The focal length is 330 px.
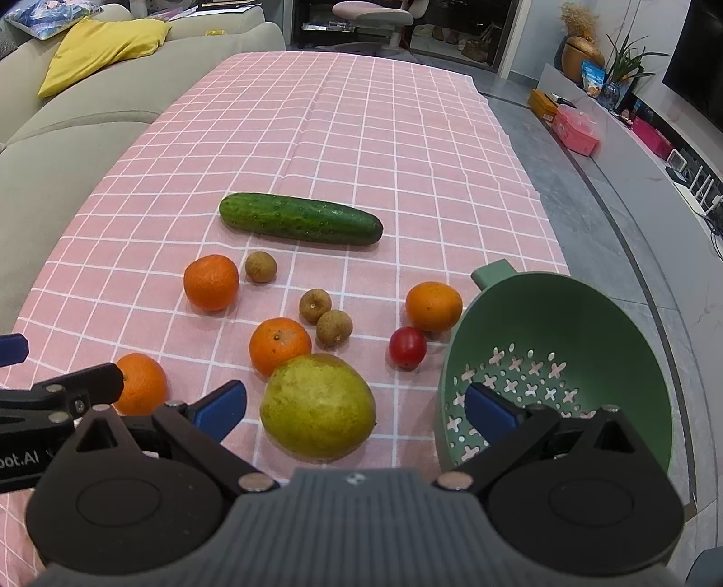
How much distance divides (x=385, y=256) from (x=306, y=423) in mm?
187

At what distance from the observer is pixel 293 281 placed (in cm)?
28.7

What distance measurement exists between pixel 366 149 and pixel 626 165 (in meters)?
1.618

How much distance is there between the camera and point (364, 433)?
18.3 centimetres

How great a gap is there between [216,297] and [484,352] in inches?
8.26

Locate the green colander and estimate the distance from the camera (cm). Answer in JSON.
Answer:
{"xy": [588, 316], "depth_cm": 22.8}

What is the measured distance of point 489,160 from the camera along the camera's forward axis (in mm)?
445

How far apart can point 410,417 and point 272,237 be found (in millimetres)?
204

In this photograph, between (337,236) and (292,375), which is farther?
(337,236)

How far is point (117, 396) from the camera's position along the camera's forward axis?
125 mm

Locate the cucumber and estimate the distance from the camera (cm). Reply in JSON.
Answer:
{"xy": [301, 218], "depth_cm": 28.8}

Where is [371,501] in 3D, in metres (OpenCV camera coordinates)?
(0.002, 0.034, 0.051)

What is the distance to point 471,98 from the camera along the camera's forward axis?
0.597 meters

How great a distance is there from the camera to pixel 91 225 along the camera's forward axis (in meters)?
0.305

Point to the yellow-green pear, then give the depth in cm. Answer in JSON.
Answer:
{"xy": [317, 407], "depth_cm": 17.2}

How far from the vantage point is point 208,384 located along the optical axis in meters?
0.228

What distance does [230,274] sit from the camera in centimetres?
24.5

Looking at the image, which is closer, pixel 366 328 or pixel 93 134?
pixel 366 328

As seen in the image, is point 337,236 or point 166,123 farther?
point 166,123

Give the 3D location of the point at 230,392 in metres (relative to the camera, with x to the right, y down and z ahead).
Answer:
(-0.046, 0.033, 0.116)
